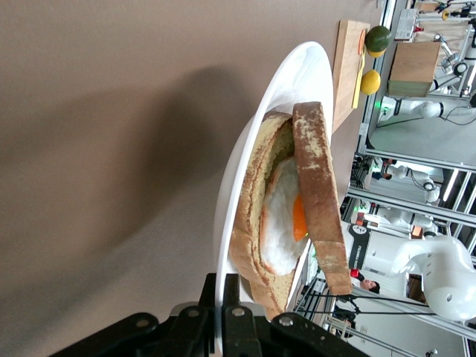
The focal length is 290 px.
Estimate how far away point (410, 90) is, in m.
2.593
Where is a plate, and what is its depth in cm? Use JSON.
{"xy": [249, 141], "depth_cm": 13.0}
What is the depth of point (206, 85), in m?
0.236
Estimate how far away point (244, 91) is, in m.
0.295
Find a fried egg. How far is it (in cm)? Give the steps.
Pixel: (286, 223)
Endpoints: (284, 160), (284, 274)
Apparent size = 274 − 160 = 114 px
True size ≈ 7.9 cm
Depth = focal length × true size / apparent size = 290 × 7.9 / 114 = 20.1 cm
